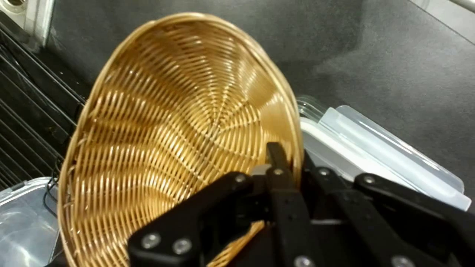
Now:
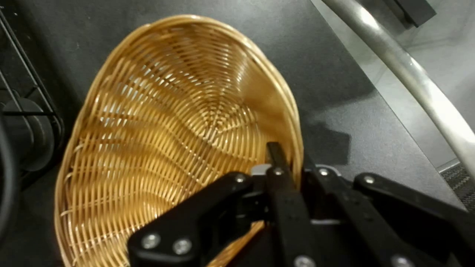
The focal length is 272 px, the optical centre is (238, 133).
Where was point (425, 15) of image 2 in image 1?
out of view
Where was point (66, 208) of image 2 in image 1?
moved
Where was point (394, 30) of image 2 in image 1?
out of view
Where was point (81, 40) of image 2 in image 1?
hidden
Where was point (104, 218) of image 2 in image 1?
moved
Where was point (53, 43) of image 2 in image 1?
hidden
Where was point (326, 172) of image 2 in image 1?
on the gripper
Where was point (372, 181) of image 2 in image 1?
on the gripper
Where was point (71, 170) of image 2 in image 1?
moved
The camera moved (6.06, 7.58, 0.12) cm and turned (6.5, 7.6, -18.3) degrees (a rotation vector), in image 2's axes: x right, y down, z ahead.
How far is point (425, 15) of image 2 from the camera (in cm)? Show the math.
In image 1: out of view, so can't triangulate
Depth by eye ≈ 90.0 cm
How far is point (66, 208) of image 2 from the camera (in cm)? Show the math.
In image 1: it moved, so can't triangulate
Depth by eye ≈ 19.4 cm
